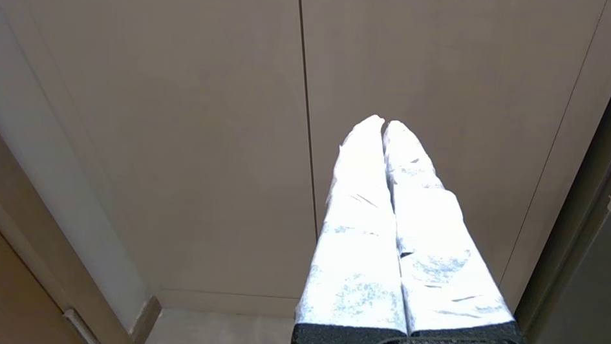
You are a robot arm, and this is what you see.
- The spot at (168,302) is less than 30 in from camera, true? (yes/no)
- no
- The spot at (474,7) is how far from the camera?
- That's 21.6 in.
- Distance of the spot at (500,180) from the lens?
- That's 28.6 in.
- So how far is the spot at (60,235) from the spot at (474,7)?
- Straight line: 32.0 in.
